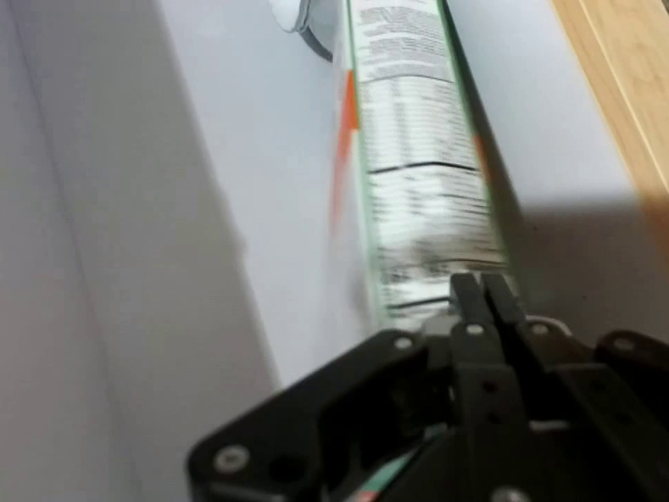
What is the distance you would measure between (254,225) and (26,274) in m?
0.189

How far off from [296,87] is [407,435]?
1.450ft

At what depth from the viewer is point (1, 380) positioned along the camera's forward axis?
0.250 m

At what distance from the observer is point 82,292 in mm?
427

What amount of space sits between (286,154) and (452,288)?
0.364 metres

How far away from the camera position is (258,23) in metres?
0.521

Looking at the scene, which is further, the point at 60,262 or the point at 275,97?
the point at 275,97

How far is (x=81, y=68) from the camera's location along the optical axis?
1.597 feet

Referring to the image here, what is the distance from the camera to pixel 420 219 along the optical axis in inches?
7.17

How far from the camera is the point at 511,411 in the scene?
0.089 meters

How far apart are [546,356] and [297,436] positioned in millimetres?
59

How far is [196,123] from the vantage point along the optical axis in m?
0.488

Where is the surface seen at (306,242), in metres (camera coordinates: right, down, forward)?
(-0.025, -0.008, 0.474)

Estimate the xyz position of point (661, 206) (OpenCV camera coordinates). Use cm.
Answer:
(15.1, -2.1, 22.5)

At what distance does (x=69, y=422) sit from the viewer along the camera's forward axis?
315 mm

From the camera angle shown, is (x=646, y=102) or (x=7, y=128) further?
(x=7, y=128)

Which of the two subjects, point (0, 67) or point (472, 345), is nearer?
point (472, 345)

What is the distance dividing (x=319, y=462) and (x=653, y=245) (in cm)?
20.4

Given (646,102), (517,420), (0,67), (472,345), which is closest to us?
(517,420)

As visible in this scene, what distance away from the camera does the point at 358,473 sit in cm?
11.0

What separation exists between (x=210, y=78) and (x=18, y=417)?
13.65 inches

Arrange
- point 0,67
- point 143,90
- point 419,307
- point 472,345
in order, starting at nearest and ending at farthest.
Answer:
1. point 472,345
2. point 419,307
3. point 0,67
4. point 143,90

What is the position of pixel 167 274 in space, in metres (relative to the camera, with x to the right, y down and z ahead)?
(-0.142, 0.020, 0.452)
